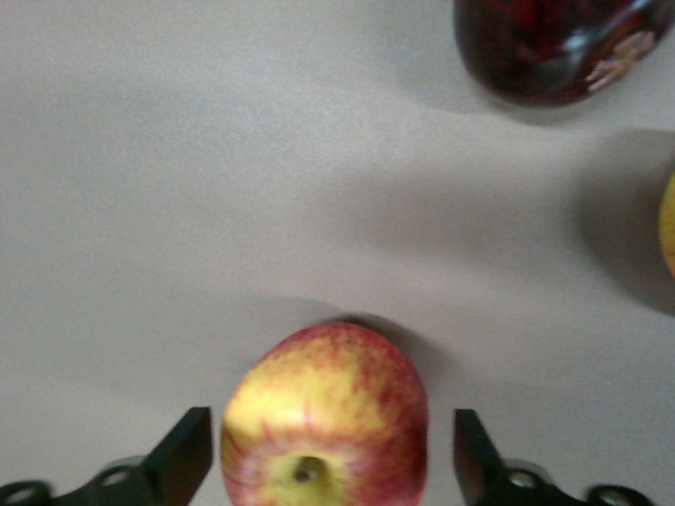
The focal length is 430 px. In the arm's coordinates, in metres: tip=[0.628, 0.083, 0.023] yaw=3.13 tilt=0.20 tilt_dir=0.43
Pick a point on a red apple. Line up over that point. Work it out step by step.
Red apple: at (326, 423)
Spot straight below the gripper: (332, 434)
Offset right in the image: about 0.008 m
Offset up in the image: about 0.025 m
Image right, in the arm's axes = (cos(yaw), sin(yaw)) = (cos(3.13), sin(3.13)) = (-1.000, 0.012)
Image up, in the arm's axes = (-sin(yaw), cos(yaw)) = (-0.012, -1.000)
Move = offset right * image right + offset up * image up = 0.008 * (-1.000, 0.012) + 0.025 * (-0.012, -1.000) = (-0.008, -0.025) m
New position = tip + move = (0.628, 0.083) + (-0.008, -0.025) = (0.620, 0.058) m
Distance to move = sqrt((-0.008)^2 + (-0.025)^2) = 0.026 m
Lined up to begin with (within 0.02 m)? 0.026 >= 0.02, so no
